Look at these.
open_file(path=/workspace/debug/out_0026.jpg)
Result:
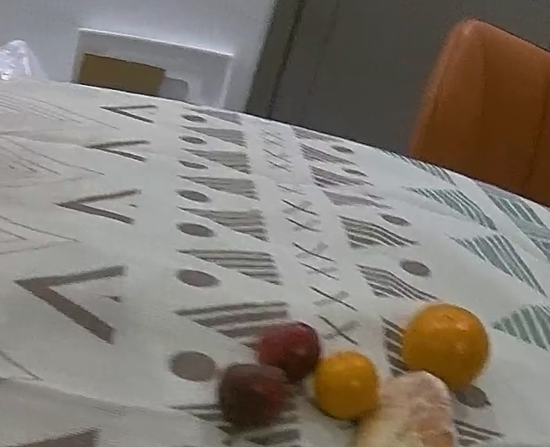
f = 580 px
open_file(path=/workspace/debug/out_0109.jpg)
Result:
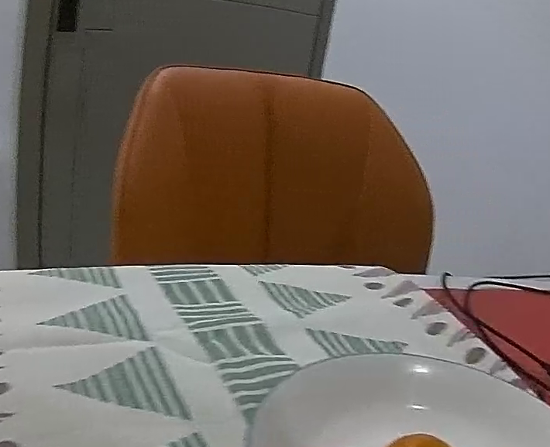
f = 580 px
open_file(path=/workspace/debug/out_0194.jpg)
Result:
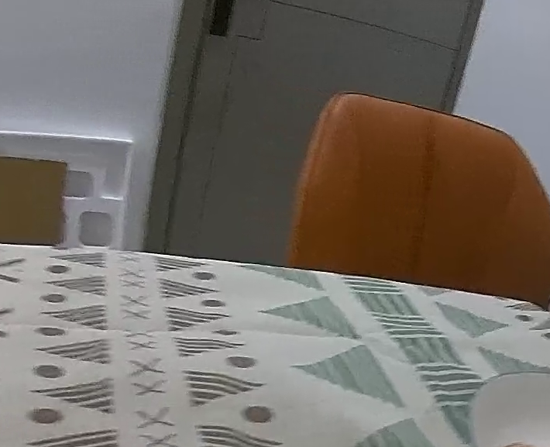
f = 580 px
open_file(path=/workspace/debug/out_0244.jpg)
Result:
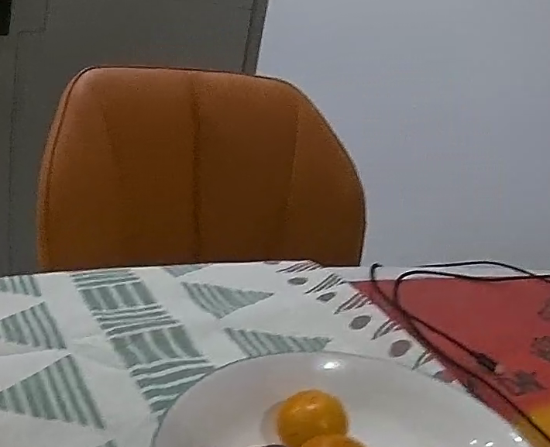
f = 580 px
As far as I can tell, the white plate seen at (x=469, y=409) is 30.7 cm from the camera.
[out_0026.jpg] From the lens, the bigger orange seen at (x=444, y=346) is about 22.2 cm away.
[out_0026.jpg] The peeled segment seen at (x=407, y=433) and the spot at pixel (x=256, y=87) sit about 155.0 cm from each other.
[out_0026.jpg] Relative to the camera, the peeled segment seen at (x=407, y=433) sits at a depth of 18.5 cm.
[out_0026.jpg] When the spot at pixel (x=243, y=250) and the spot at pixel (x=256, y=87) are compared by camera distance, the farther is the spot at pixel (x=256, y=87).
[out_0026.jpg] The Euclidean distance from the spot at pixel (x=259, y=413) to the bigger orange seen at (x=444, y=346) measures 8.6 cm.
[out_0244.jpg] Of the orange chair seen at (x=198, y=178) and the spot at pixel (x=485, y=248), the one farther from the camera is the spot at pixel (x=485, y=248).
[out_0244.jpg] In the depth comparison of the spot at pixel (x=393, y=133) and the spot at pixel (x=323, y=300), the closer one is the spot at pixel (x=323, y=300).
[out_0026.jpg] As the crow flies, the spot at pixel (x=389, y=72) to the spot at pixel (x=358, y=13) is 20.4 cm.
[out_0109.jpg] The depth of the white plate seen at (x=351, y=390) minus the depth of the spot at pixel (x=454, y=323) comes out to -12.7 cm.
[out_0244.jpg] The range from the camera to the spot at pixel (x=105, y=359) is 34.6 cm.
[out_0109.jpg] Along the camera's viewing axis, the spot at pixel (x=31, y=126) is 147.6 cm out.
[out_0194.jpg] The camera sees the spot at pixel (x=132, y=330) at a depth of 38.5 cm.
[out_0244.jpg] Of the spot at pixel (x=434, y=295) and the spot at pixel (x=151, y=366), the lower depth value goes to the spot at pixel (x=151, y=366).
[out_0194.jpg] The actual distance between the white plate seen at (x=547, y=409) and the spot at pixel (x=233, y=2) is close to 143.6 cm.
